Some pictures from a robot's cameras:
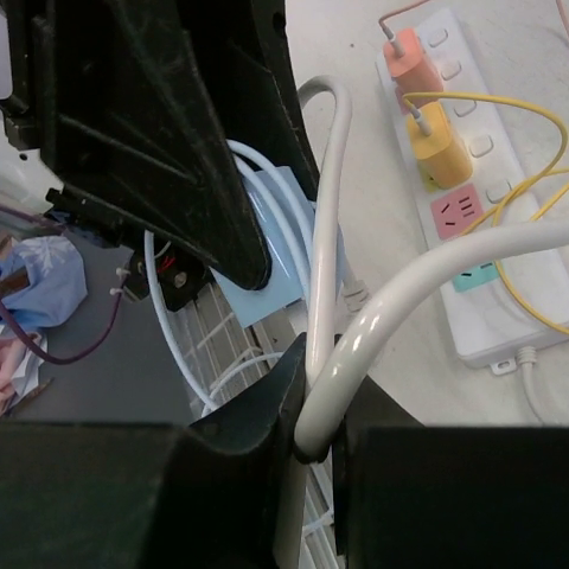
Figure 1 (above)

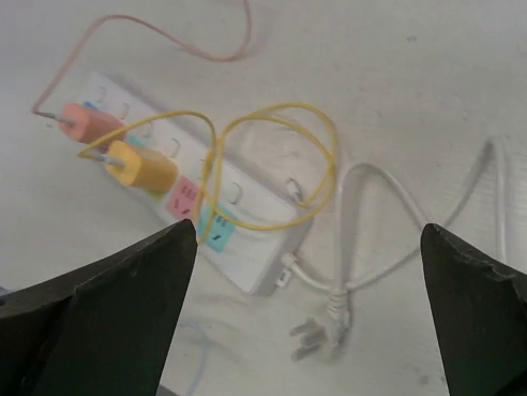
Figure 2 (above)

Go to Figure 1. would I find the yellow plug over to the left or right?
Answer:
right
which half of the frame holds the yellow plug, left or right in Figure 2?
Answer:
left
